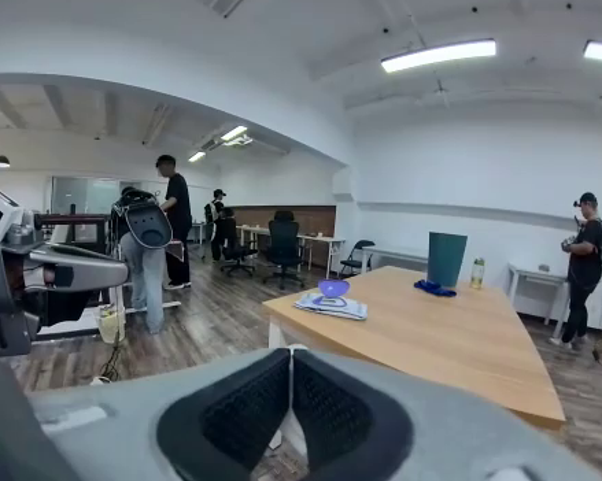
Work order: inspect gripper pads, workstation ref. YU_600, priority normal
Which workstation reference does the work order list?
YU_600
Depth of the spot at pixel x=403, y=163 from the viewer?
The spot at pixel x=403, y=163 sits about 3.15 meters away.
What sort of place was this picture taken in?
It is a white-walled indoor workspace with desks, office chairs and a wood-look floor.
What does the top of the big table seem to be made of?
Light-coloured wood
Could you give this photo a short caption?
People working in a robotics workspace
What distance separates the spot at pixel x=362, y=108 from the camera?
That's 3.24 meters.
checking depth order, the spot at pixel x=211, y=277 or the spot at pixel x=266, y=158 nearer the camera?
It's the spot at pixel x=211, y=277.
please estimate depth for the pack near x=331, y=302
The pack near x=331, y=302 sits about 0.64 meters away.
